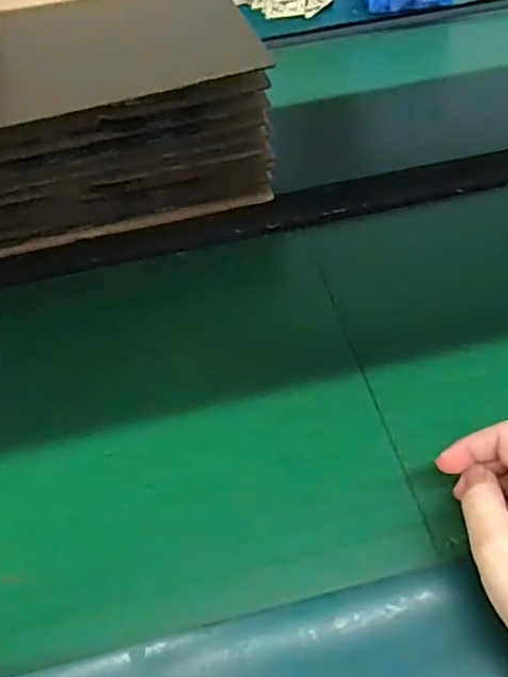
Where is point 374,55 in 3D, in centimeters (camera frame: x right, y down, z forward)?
(17.2, -40.5, 84.7)

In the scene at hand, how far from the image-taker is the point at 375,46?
0.839m

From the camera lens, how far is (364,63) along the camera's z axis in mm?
855

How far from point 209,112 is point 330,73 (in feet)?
1.489

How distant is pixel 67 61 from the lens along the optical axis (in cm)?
50.0

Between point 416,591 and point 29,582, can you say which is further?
point 29,582

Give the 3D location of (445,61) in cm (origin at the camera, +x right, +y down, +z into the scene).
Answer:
(27.6, -40.0, 85.3)

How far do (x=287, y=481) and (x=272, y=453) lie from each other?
0.074 ft

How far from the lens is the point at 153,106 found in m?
0.461

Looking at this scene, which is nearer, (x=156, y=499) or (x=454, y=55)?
(x=156, y=499)

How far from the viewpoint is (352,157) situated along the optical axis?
2.425 ft

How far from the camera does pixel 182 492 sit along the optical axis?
1.285 feet

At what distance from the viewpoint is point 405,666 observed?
0.981 ft

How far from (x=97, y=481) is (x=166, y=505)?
0.048 metres

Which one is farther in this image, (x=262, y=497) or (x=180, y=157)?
(x=180, y=157)

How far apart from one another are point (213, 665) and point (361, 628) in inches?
3.02

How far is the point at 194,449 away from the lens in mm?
412

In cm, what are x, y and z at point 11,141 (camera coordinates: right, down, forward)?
(-18.3, -14.9, 45.7)

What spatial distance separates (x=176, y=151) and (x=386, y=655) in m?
0.393

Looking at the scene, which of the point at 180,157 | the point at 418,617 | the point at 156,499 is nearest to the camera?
the point at 418,617

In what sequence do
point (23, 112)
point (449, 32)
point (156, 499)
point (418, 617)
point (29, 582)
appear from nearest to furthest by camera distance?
point (418, 617)
point (29, 582)
point (156, 499)
point (23, 112)
point (449, 32)

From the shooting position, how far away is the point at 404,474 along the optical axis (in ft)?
1.230

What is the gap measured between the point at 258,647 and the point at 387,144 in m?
0.598
